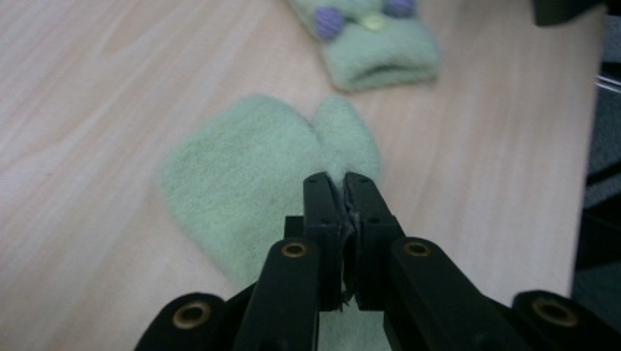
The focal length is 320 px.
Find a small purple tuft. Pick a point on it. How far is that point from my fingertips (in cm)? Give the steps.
Where the fingertips would meet: at (337, 196), depth ≈ 11.4 cm
Small purple tuft: at (328, 18), depth ≈ 15.9 cm
Ahead = object depth − fingertip depth = 15.9 − 11.4 = 4.5 cm
Right of the fingertips ≈ 0.0 cm
Down from the fingertips ≈ -8.7 cm
Straight-line distance = √(ahead² + right² + down²) = √(4.5² + 0.0² + (-8.7)²) = 9.8 cm
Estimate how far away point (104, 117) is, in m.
0.160
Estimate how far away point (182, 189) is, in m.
0.146
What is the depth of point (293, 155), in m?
0.114
